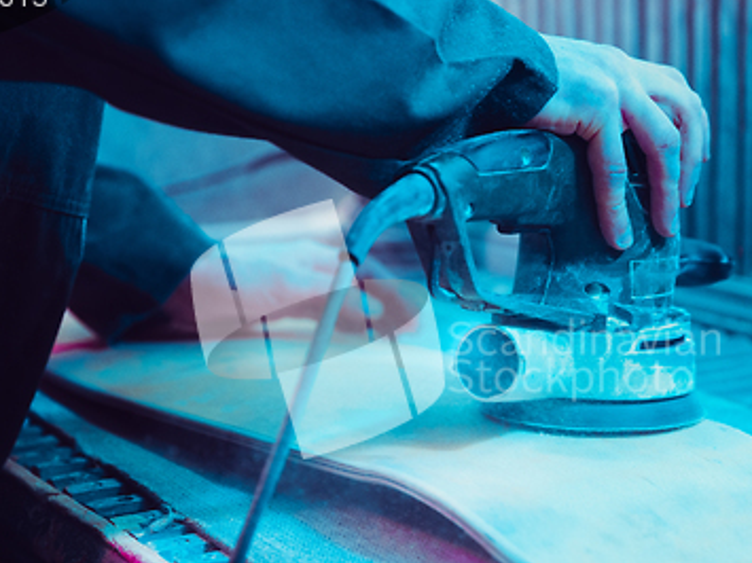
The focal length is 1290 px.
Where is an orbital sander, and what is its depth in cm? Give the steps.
Location: (560, 293)
Edge pixels: (428, 157), (691, 424)
Apparent size = sqrt((691 - 428)**2 + (424 - 157)**2) = 375 px
Real size ~ 26.7 cm
Distance from the camera = focal length * real size / apparent size = 1290 * 26.7 / 375 = 91.8 cm
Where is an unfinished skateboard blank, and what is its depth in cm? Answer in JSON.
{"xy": [526, 481], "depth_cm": 83.2}
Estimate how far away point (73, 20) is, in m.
0.73
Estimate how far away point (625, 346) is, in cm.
92.3
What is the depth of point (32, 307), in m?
0.97
